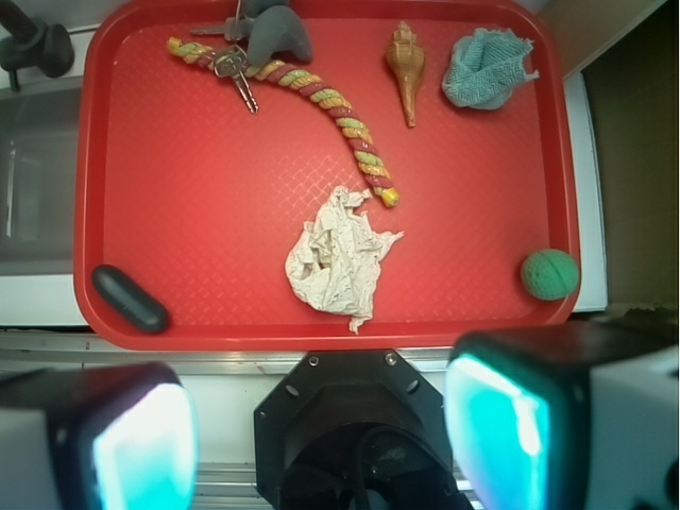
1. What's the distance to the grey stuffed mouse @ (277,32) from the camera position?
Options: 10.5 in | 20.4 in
10.5 in
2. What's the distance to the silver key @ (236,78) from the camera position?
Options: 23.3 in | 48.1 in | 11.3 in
11.3 in
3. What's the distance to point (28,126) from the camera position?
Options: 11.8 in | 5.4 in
11.8 in
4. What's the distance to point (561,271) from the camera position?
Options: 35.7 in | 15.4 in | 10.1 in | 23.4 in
10.1 in
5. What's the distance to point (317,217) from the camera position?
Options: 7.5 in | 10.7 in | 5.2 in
10.7 in
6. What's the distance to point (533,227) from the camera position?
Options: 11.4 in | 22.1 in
11.4 in
